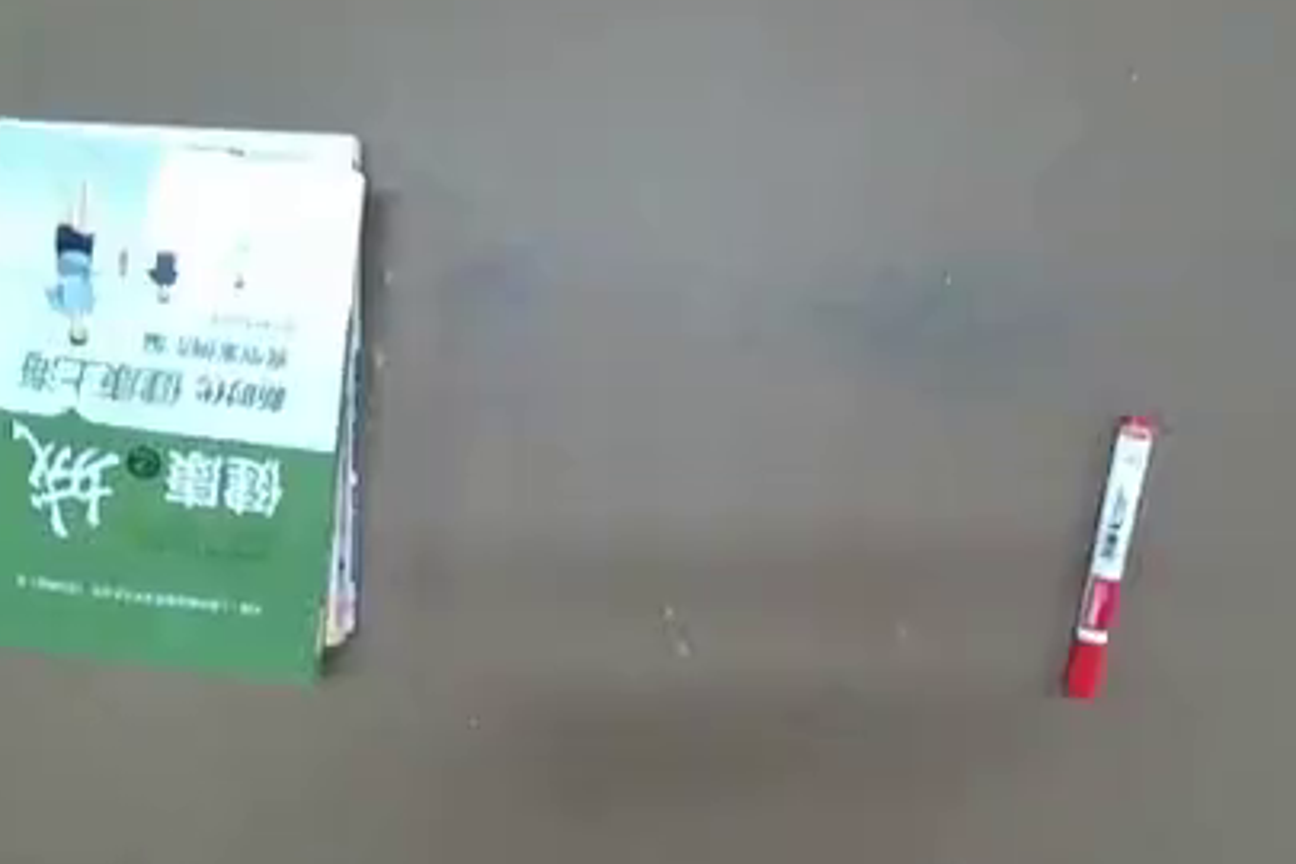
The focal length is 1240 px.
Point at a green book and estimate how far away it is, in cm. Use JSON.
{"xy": [164, 302], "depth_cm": 56.0}
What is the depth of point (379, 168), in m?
0.592
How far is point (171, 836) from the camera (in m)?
0.642
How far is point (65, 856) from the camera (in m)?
0.644
